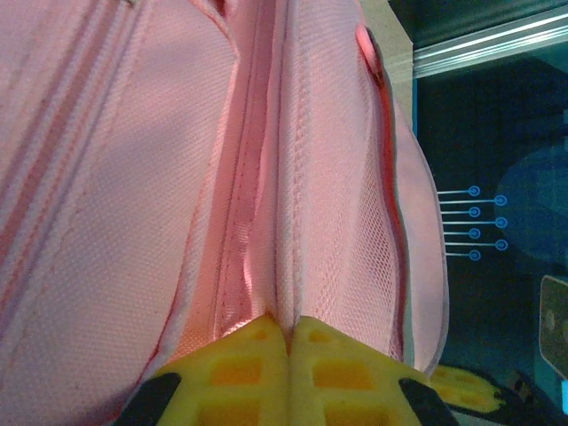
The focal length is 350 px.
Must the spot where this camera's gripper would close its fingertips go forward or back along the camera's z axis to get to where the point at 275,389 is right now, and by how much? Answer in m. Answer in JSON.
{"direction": "back", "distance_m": 0.033}

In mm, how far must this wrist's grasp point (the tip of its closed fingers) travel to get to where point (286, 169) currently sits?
46

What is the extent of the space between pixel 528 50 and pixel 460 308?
448mm

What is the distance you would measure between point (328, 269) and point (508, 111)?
2.070ft

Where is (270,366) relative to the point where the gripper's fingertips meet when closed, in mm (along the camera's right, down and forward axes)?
(-4, -4, -26)

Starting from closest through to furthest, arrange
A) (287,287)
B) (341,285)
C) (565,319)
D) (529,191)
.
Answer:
(287,287) → (341,285) → (565,319) → (529,191)

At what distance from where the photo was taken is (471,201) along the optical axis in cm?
59.7

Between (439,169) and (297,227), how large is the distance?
0.620 metres

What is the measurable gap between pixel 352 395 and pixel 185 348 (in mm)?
49

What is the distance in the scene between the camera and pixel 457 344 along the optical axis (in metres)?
0.579

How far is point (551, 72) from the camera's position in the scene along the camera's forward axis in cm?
55.1

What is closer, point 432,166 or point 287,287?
point 287,287

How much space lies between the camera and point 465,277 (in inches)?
23.07

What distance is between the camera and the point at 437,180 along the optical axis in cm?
63.7

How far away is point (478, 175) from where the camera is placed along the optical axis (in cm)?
59.6

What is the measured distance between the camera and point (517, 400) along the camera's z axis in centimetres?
16.0

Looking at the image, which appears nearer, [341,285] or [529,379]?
[341,285]

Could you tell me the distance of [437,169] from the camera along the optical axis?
0.639 metres

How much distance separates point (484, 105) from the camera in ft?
1.986

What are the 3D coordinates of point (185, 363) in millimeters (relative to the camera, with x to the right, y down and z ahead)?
(-19, 29, 67)

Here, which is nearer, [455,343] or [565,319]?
[565,319]

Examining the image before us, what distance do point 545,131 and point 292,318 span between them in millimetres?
640

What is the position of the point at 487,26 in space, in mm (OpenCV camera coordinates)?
(346, -316, 579)

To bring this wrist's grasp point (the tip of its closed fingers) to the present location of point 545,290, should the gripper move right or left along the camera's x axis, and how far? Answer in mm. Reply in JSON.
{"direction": "right", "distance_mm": 131}

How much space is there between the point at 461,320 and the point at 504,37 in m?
0.484

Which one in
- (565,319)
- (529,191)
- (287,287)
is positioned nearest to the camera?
(287,287)

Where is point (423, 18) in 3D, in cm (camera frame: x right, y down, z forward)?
(23.4, -32.5, 57.1)
